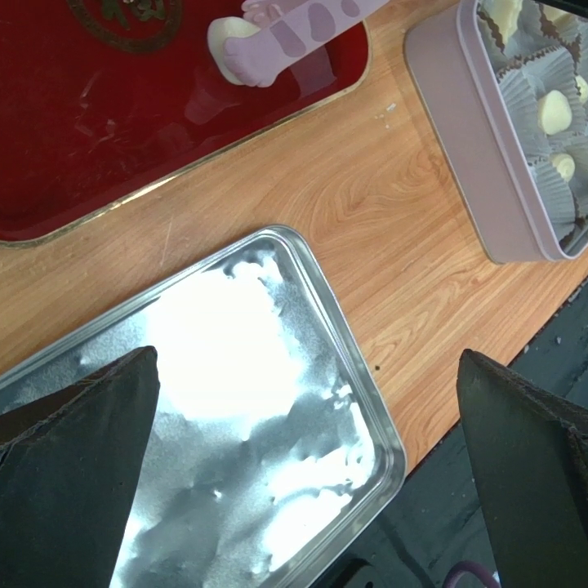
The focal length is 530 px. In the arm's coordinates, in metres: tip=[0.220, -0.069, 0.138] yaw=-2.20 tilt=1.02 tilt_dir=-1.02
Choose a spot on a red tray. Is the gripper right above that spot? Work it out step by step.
Red tray: pixel (43, 109)
Where the gripper would land: (169, 343)
Error right in the picture ≈ -0.060 m
Error up in the picture ≈ 0.104 m
Picture right, in the arm's axes = (cos(yaw), sin(yaw)) = (cos(-2.20), sin(-2.20)) = (-0.589, -0.808)
Picture up, in the arm's axes = (-sin(yaw), cos(yaw)) = (0.808, -0.589)
Move = error right × picture right + error up × picture up = -0.060 × (-0.589, -0.808) + 0.104 × (0.808, -0.589) = (0.119, -0.013) m
New position = tip + move = (0.220, -0.069) + (0.119, -0.013) = (0.339, -0.082) m
Distance to move = √(0.119² + (-0.013)²) = 0.120 m
Lined up (within 0.02 m)? 0.120 ≥ 0.02, so no
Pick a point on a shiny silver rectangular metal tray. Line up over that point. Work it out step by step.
Shiny silver rectangular metal tray: pixel (272, 474)
Where the gripper would land: (169, 343)
Error right in the picture ≈ 0.059 m
Error up in the picture ≈ -0.073 m
Picture right, in the arm's axes = (cos(yaw), sin(yaw)) = (cos(-2.20), sin(-2.20)) = (-0.589, -0.808)
Picture up, in the arm's axes = (-sin(yaw), cos(yaw)) = (0.808, -0.589)
Move = error right × picture right + error up × picture up = 0.059 × (-0.589, -0.808) + (-0.073) × (0.808, -0.589) = (-0.094, -0.005) m
New position = tip + move = (0.220, -0.069) + (-0.094, -0.005) = (0.126, -0.074) m
Distance to move = √((-0.094)² + (-0.005)²) = 0.094 m
Lined up already (within 0.02 m)? 0.094 ≥ 0.02, so no
